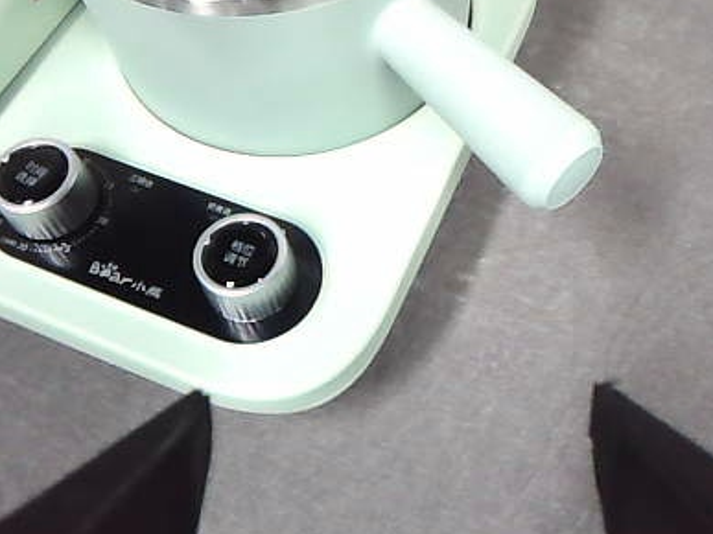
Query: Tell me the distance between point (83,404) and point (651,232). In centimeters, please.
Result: They're about 25.1 centimeters apart.
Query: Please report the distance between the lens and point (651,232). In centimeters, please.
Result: 36.2 centimeters, roughly.
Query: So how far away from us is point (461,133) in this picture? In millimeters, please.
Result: 267 millimeters from the camera.
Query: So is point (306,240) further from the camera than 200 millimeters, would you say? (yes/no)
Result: yes
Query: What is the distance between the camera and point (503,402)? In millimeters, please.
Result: Maybe 333 millimeters.
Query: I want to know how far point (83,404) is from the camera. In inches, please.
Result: Around 13.7 inches.
